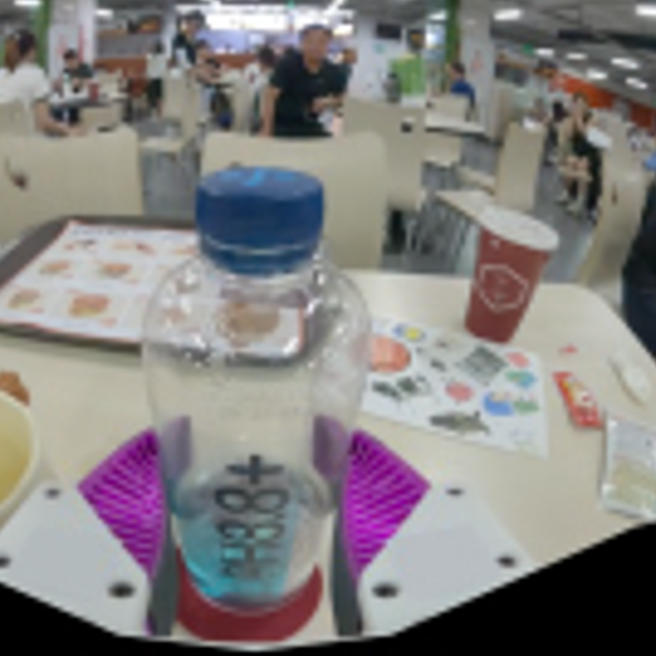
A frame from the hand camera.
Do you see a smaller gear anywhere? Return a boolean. false
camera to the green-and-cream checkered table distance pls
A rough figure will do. I can't tell, because I don't see any green-and-cream checkered table.
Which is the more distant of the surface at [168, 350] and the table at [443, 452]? The table at [443, 452], it's more distant.
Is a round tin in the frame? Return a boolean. false
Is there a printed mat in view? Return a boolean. true
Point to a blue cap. [261, 217]
